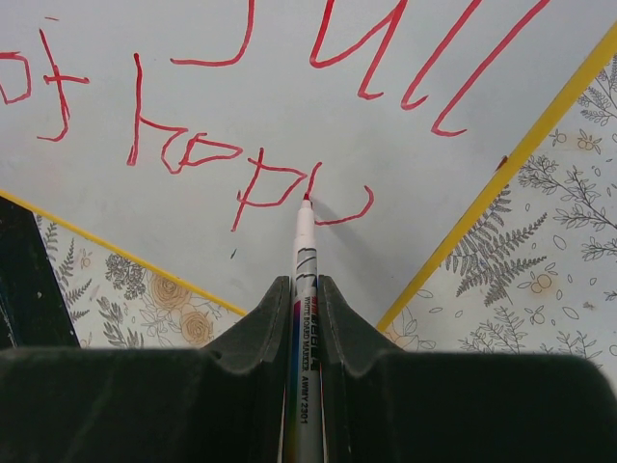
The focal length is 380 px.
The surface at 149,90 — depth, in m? 0.179
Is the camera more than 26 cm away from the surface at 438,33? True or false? False
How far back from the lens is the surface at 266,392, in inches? 2.5
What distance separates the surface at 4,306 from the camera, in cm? 36.1
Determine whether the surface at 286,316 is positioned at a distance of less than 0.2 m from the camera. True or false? True
